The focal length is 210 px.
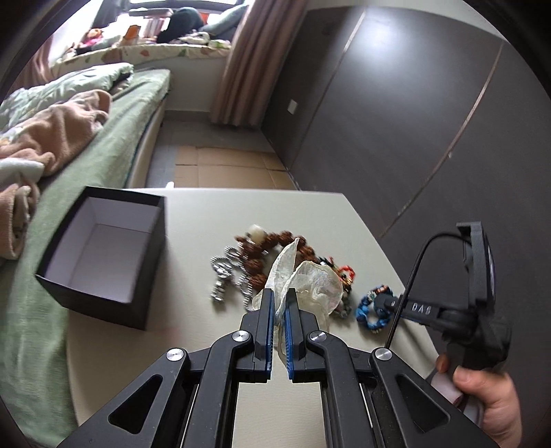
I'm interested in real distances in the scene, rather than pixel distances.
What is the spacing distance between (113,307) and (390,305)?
0.885 ft

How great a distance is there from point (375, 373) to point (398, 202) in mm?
709

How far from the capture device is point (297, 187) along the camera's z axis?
120.6cm

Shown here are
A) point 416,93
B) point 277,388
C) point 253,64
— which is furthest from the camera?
point 253,64

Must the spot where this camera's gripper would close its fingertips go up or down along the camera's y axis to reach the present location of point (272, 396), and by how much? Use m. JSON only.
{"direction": "down", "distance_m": 0.104}

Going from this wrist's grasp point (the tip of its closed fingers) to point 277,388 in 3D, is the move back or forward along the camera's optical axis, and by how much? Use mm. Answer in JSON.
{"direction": "forward", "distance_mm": 25}

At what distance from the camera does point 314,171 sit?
1.049 m

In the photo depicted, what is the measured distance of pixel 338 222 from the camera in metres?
0.342

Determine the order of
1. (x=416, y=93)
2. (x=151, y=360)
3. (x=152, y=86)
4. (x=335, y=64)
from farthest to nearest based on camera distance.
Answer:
(x=335, y=64) > (x=152, y=86) > (x=416, y=93) > (x=151, y=360)

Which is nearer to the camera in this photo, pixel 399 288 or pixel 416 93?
pixel 399 288

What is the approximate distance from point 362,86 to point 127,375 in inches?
42.26

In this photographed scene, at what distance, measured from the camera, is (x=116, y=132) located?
1.103 ft

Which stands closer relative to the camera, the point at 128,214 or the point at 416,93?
the point at 128,214

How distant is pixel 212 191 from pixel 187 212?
0.058m

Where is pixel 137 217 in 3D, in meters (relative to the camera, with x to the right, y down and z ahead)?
(-0.151, -0.023, 0.192)

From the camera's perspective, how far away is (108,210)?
177 millimetres

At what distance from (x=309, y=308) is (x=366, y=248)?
0.218 metres

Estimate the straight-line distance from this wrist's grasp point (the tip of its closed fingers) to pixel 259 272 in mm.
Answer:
90

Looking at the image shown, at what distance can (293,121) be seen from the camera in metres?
1.190

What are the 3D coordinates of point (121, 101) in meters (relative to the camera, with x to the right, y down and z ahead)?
(-0.519, -0.459, 0.445)

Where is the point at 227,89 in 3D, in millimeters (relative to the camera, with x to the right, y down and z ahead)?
(-348, -1045, 1179)

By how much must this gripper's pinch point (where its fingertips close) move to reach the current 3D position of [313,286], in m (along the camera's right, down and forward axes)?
(0.027, -0.001, 0.021)

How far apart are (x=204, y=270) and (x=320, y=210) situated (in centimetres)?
21.7

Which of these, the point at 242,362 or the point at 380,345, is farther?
the point at 380,345

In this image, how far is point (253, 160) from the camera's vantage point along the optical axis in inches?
49.93

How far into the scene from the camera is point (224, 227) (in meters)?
0.260

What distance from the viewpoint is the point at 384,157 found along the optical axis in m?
0.661
